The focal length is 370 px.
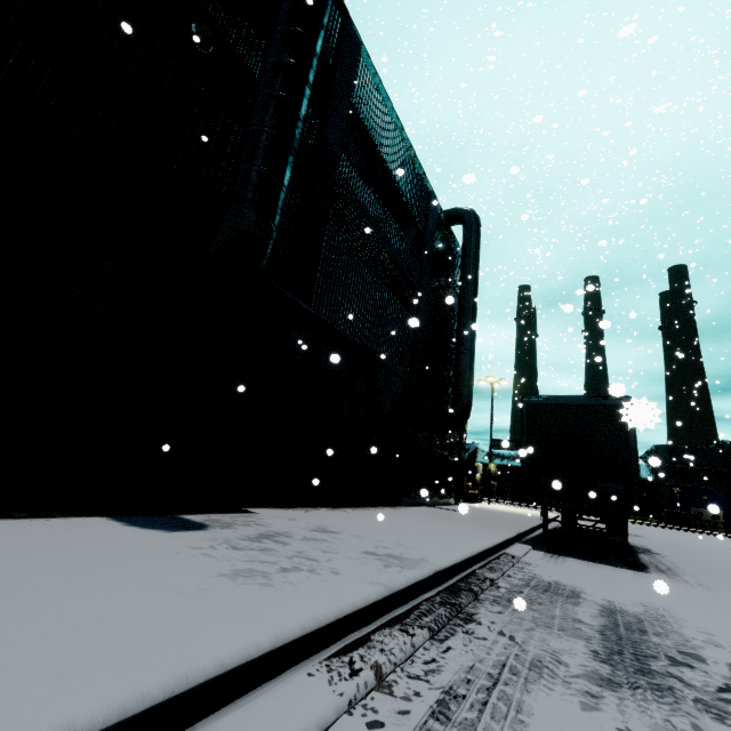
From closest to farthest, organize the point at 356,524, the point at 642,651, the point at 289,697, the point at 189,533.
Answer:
the point at 289,697 → the point at 642,651 → the point at 189,533 → the point at 356,524

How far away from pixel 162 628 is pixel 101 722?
0.81 m

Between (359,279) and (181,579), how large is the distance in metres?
10.5

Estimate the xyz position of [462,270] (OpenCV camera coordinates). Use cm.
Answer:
(507, -501, 1922)

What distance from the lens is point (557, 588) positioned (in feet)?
18.1

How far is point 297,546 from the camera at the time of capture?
4645 mm

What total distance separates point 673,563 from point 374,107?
58.0ft

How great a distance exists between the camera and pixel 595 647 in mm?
3434

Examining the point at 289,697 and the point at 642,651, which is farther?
the point at 642,651

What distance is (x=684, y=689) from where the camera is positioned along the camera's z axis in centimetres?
283

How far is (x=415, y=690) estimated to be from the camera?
232 centimetres

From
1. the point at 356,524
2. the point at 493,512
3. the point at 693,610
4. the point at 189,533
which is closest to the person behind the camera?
the point at 189,533

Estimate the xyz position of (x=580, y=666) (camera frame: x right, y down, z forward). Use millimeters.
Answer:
(1744, 2438, 2961)

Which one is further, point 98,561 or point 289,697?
point 98,561

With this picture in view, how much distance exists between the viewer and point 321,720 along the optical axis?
6.00ft

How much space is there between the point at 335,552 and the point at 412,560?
1.05m

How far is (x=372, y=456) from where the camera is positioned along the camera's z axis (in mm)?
12695

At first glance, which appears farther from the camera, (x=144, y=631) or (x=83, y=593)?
(x=83, y=593)

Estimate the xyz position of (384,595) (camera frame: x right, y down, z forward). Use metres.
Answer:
(0.17, 2.03, 3.23)

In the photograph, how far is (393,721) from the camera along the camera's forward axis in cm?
200

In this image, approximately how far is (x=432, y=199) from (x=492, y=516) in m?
15.1

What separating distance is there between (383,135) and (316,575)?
15252mm

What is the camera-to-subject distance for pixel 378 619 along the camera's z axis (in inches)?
123
